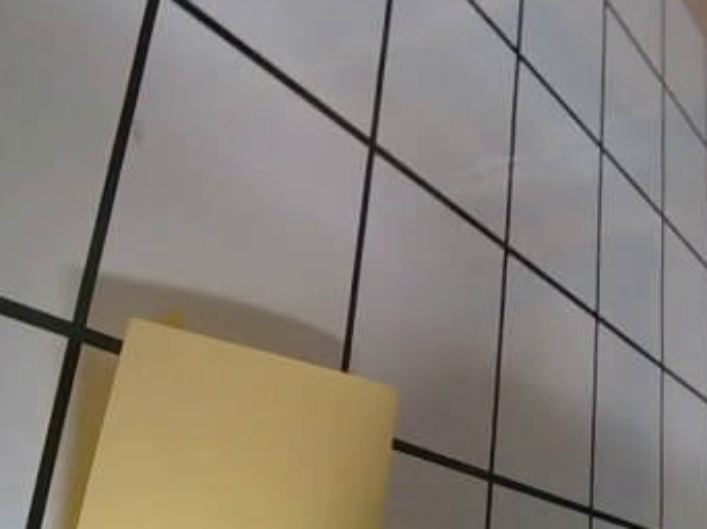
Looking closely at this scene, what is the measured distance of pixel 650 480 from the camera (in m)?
0.47

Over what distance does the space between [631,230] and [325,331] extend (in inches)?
11.67

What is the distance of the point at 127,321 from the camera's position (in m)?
0.20

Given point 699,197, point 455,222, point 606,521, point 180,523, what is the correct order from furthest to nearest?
point 699,197, point 606,521, point 455,222, point 180,523

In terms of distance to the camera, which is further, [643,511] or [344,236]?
[643,511]

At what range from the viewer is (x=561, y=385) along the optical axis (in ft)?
1.29

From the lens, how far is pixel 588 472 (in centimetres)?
40.8

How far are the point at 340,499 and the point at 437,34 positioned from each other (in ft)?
0.67

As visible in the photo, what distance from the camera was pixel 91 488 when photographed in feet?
0.58

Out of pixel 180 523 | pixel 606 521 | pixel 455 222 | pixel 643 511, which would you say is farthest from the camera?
pixel 643 511

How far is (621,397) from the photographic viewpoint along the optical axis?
45.4 cm

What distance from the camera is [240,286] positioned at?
233 millimetres

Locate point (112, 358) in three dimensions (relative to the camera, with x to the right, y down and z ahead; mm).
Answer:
(-59, 23, 194)

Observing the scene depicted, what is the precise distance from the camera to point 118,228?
201mm

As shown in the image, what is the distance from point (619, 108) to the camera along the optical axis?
50.7 cm

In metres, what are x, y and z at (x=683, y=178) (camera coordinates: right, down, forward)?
(0.229, -0.059, 0.596)

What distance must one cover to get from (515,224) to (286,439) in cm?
20.1

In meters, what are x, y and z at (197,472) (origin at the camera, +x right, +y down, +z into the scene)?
(-0.038, 0.050, 0.193)

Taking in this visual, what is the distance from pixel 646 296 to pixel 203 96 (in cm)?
35.5

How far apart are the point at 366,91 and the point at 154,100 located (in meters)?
0.10

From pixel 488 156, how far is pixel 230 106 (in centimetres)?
15.7

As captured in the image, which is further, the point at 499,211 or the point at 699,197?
the point at 699,197

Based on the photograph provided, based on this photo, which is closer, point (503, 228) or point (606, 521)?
point (503, 228)
